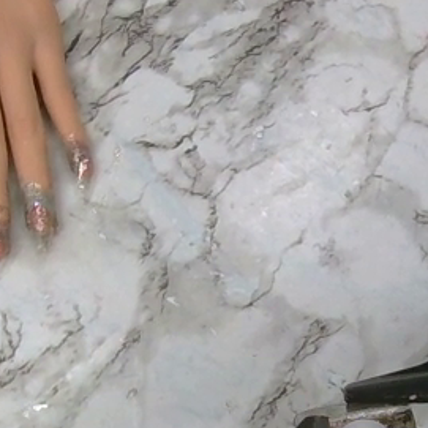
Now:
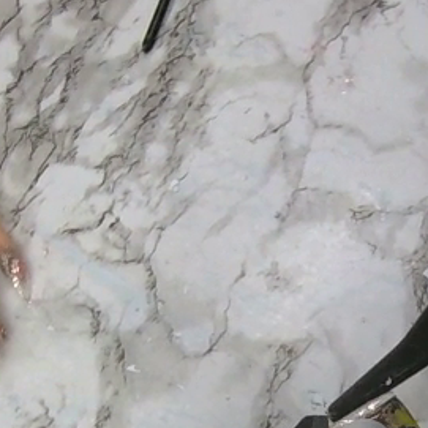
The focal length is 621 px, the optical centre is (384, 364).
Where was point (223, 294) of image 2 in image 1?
[276, 254]
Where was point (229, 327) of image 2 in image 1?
[274, 288]
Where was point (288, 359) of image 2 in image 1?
[319, 335]
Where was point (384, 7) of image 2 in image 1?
out of view
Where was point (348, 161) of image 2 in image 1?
[426, 163]
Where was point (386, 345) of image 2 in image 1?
[408, 348]
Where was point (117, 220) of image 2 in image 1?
[194, 148]
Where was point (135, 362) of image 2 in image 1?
[175, 295]
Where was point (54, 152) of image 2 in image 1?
[149, 55]
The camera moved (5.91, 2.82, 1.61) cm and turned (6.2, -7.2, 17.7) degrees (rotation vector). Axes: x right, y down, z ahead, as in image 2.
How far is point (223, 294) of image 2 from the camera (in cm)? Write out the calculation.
In image 1: (276, 254)
Lens distortion: small
Without the rotation = (276, 254) rotated by (-6.2, 7.2, -17.7) degrees = (337, 348)
Disparity in x = 337 − 223 = 114 px
Pixels from centre = 337 − 384 = -47 px
Depth = (focal length × move right − pixels from centre × move ahead) / disparity = (621 × 5.91 − (-47) × 1.61) / 114 = (3670.11 − (-75.67)) / 114 = 3745.78 / 114 = 32.9 cm
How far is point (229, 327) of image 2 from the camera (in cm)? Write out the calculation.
In image 1: (274, 288)
Lens distortion: small
Without the rotation = (274, 288) rotated by (-6.2, 7.2, -17.7) degrees = (345, 380)
Disparity in x = 345 − 229 = 116 px
Pixels from centre = 345 − 384 = -39 px
Depth = (focal length × move right − pixels from centre × move ahead) / disparity = (621 × 5.91 − (-39) × 1.61) / 116 = (3670.11 − (-62.79)) / 116 = 3732.9 / 116 = 32.2 cm
